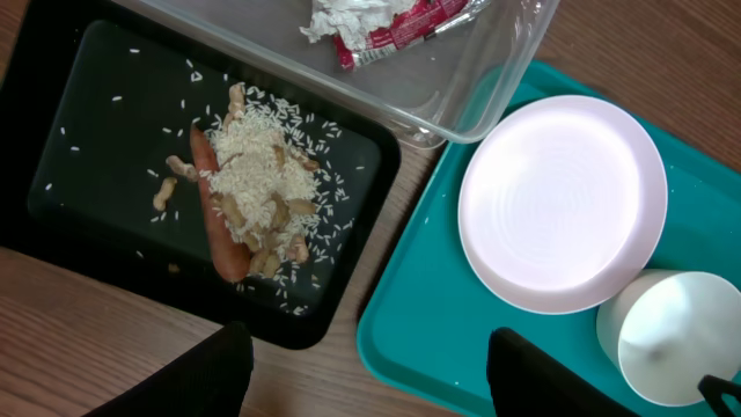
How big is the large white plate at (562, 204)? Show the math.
True size ≈ 18.7 cm
Edge pixels: (563, 96), (563, 313)
Apparent size = 313 - 96 = 217 px
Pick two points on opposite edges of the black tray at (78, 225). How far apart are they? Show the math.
True size ≈ 19.8 cm
Edge pixels: (139, 293), (225, 55)
Apparent size = √((225 - 139)² + (293 - 55)²) = 253 px
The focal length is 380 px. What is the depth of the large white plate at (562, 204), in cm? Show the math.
Depth = focal length · true size / apparent size = 380 · 18.7 / 217 = 32.7 cm
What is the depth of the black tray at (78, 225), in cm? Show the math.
Depth = focal length · true size / apparent size = 380 · 19.8 / 253 = 29.7 cm
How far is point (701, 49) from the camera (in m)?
0.331
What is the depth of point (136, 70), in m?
0.290
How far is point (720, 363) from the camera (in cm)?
34.1
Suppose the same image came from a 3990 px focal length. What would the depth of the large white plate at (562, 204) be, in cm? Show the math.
Depth = focal length · true size / apparent size = 3990 · 18.7 / 217 = 343.8 cm
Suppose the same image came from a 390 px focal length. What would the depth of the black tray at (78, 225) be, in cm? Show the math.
Depth = focal length · true size / apparent size = 390 · 19.8 / 253 = 30.5 cm
